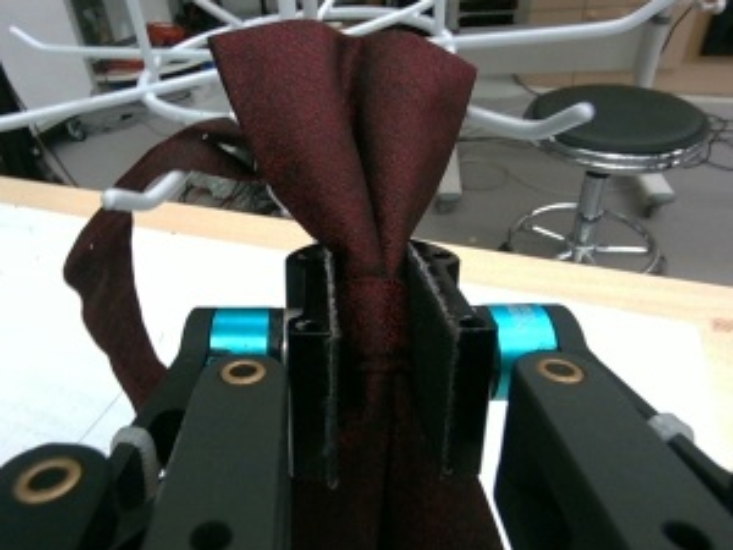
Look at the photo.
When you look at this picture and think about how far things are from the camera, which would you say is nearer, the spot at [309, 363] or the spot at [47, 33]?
The spot at [309, 363]
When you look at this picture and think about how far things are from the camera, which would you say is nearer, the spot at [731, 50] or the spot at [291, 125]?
The spot at [291, 125]
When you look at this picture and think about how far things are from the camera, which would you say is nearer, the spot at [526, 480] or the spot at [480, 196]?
The spot at [526, 480]
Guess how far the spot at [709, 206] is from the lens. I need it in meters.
1.65 m
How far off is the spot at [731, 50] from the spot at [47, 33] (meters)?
2.65 m
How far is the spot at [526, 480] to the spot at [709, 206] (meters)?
1.87 m
